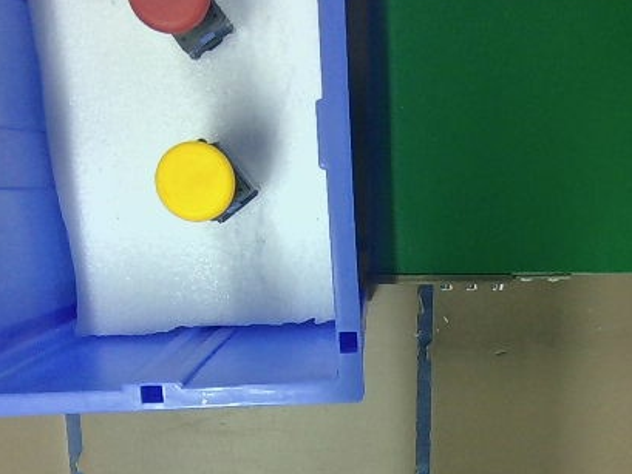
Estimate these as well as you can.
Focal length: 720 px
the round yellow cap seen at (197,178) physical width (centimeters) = 3.9
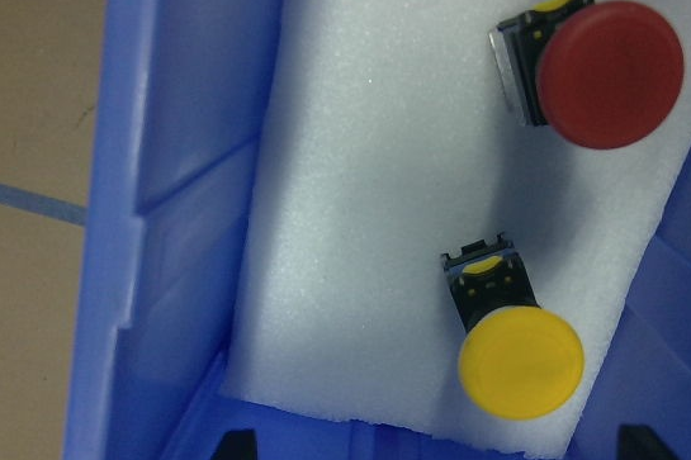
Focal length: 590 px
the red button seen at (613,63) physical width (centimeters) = 3.7
